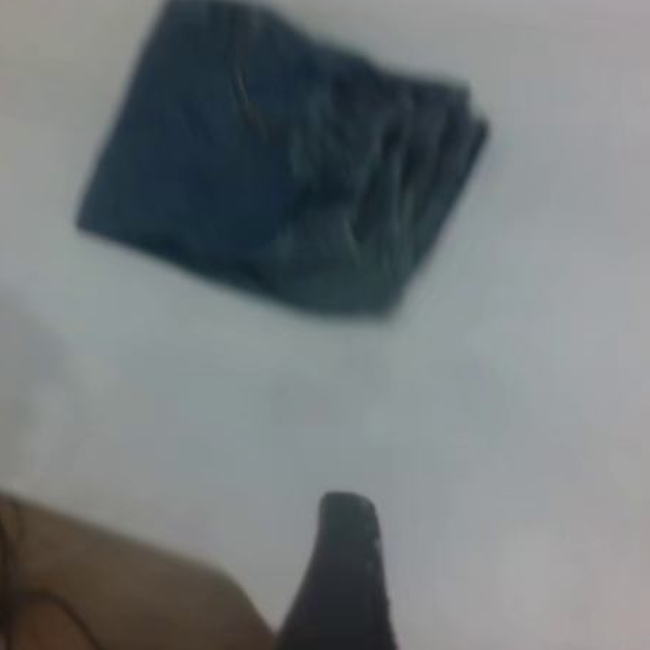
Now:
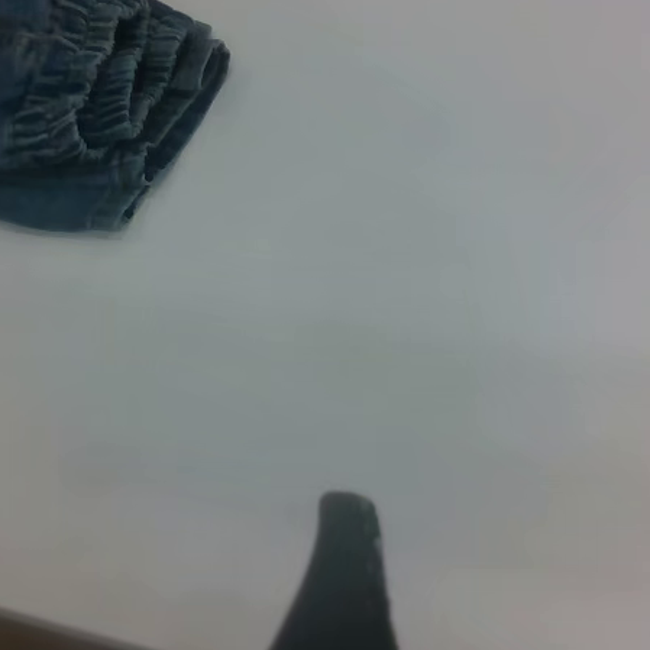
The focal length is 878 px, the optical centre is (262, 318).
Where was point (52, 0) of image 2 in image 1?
[321, 108]
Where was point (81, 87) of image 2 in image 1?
[352, 197]
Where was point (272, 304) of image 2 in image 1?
[539, 402]
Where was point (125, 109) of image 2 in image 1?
[392, 208]
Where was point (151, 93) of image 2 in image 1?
[416, 187]
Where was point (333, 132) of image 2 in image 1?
[600, 202]
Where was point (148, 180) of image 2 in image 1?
[415, 267]
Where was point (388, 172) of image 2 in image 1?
out of view
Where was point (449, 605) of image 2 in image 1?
out of view
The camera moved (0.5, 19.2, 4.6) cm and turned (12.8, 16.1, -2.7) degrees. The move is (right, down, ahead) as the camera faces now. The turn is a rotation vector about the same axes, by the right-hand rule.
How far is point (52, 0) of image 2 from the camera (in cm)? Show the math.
Same point in image 1: (321, 108)
Lens distortion: small
Corrected for the turn = (321, 108) rotated by (-12.8, -16.1, 2.7) degrees = (77, 304)
Shift in y = 304 − 0 = 304 px
Pixels from centre = 304 − 318 = -14 px
Depth = (focal length × move down − pixels from centre × move ahead) / shift = (878 × 19.2 − (-14) × 4.6) / 304 = (16857.6 − (-64.4)) / 304 = 16922 / 304 = 55.7 cm
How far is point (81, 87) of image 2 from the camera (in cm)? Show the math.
Same point in image 1: (352, 197)
Lens distortion: small
Corrected for the turn = (352, 197) rotated by (-12.8, -16.1, 2.7) degrees = (103, 394)
Shift in y = 394 − 87 = 307 px
Pixels from centre = 394 − 318 = 76 px
Depth = (focal length × move down − pixels from centre × move ahead) / shift = (878 × 19.2 − 76 × 4.6) / 307 = (16857.6 − 349.6) / 307 = 16508 / 307 = 53.8 cm
